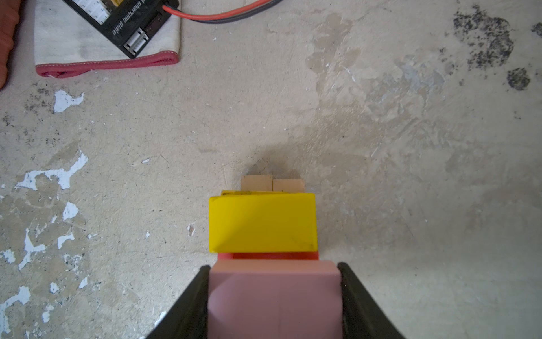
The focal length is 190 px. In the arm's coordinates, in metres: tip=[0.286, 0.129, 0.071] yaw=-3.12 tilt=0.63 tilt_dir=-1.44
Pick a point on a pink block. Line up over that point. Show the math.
Pink block: pixel (273, 299)
Going straight down, the gripper lands at: (268, 277)
Offset right in the image: about 0.004 m
Offset up in the image: about -0.003 m
Image right, in the arm's axes = (cos(yaw), sin(yaw)) = (cos(-3.12), sin(-3.12)) = (-1.000, -0.022)
Image up, in the arm's axes = (-sin(yaw), cos(yaw)) = (0.022, -1.000)
Move = offset right * image right + offset up * image up = 0.004 * (-1.000, -0.022) + (-0.003) * (0.022, -1.000) = (-0.004, 0.003) m
New position = tip + move = (0.286, 0.129) + (-0.004, 0.003) = (0.282, 0.132) m
Length of the move = sqrt((-0.004)^2 + 0.003^2) = 0.005 m
Lined up before moving (within 0.02 m)? 0.005 < 0.02, so yes
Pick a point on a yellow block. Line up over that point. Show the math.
Yellow block: pixel (255, 223)
Going straight down, the gripper lands at: (268, 277)
Offset right in the image: about -0.007 m
Offset up in the image: about 0.025 m
Image right, in the arm's axes = (cos(yaw), sin(yaw)) = (cos(-3.12), sin(-3.12)) = (-1.000, -0.022)
Image up, in the arm's axes = (-sin(yaw), cos(yaw)) = (0.022, -1.000)
Move = offset right * image right + offset up * image up = -0.007 * (-1.000, -0.022) + 0.025 * (0.022, -1.000) = (0.008, -0.025) m
New position = tip + move = (0.286, 0.129) + (0.008, -0.025) = (0.294, 0.104) m
Length of the move = sqrt(0.008^2 + (-0.025)^2) = 0.026 m
Lined up before moving (within 0.02 m)? 0.026 >= 0.02, so no
